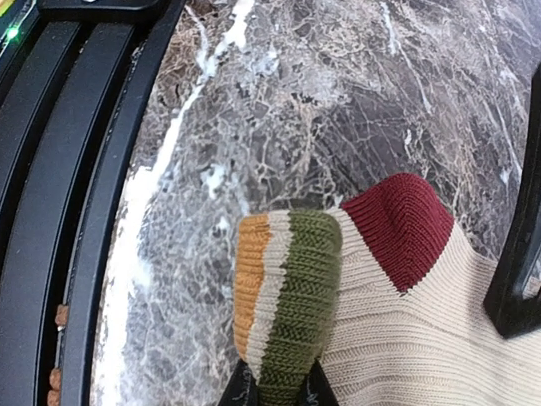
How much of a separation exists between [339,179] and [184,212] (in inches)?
2.32

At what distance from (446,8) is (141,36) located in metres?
0.198

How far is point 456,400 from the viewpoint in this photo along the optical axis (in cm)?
10.7

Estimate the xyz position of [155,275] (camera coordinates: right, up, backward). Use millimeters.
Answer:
(-38, -24, -107)

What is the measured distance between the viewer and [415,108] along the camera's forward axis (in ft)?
0.489

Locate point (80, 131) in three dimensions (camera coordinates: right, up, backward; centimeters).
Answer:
(-7.4, 2.7, -11.7)

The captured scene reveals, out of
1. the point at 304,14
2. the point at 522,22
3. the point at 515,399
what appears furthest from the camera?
the point at 522,22

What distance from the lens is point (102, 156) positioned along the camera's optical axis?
0.117m

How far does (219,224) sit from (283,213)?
3.4 centimetres

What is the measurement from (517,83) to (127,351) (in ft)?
0.850

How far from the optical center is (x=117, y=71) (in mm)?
131

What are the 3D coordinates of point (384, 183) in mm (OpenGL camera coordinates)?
(41, 7, -117)

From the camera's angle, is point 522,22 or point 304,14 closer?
point 304,14

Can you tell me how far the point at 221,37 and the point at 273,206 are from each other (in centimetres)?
8.4

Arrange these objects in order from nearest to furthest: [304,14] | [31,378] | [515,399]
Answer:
[31,378] < [515,399] < [304,14]

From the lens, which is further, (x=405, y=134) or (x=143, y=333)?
(x=405, y=134)

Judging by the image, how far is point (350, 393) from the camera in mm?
100

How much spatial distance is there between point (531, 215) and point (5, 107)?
0.651 feet

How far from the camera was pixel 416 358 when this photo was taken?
10.8 cm

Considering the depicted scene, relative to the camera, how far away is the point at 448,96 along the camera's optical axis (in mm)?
157

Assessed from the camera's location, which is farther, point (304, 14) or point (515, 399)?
point (304, 14)

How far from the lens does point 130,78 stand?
0.131 meters

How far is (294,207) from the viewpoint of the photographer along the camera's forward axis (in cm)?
12.2
